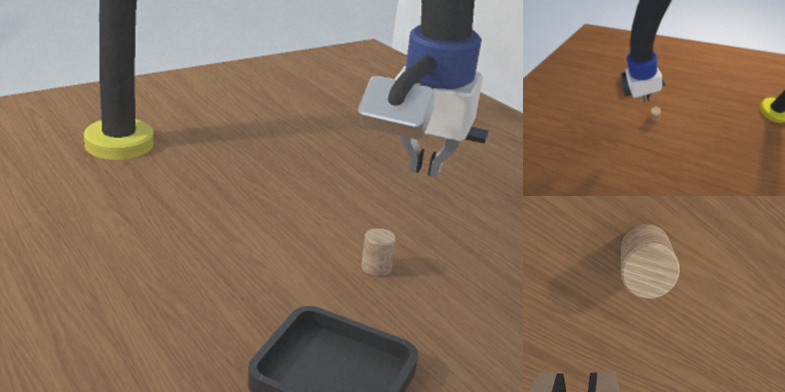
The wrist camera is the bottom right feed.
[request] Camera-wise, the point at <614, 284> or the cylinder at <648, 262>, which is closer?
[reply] the cylinder at <648, 262>
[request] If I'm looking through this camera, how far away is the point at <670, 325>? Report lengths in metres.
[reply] approx. 0.238 m
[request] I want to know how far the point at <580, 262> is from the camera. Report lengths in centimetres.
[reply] approx. 21.0 cm
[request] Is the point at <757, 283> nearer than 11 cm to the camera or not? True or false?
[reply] false
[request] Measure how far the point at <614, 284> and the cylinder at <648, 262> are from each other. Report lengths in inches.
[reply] approx. 2.1 in
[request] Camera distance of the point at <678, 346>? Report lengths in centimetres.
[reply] approx. 24.7 cm
